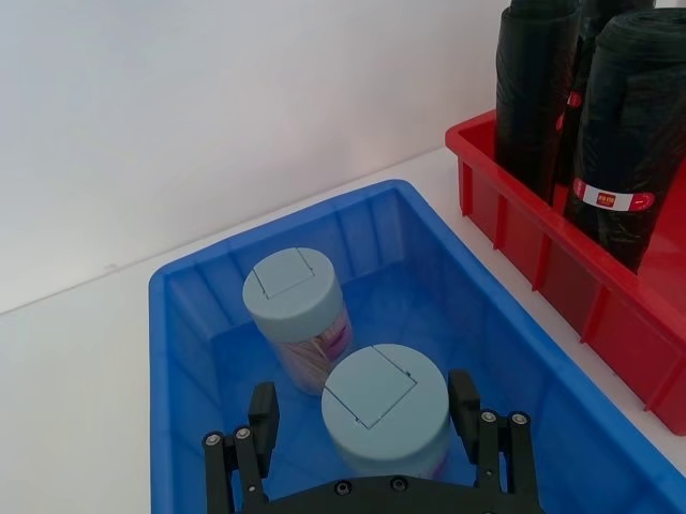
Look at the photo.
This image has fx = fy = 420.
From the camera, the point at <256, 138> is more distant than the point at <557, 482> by 17 centimeters.
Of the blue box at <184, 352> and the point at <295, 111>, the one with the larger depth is the point at <295, 111>.
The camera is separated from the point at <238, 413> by 25 centimeters.
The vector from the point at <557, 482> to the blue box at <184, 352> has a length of 20 centimeters.
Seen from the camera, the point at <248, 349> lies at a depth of 29 centimeters.
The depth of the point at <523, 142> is 27 centimeters.
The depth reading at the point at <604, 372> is 24 centimeters.
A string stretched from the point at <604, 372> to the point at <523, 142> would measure 15 centimeters.
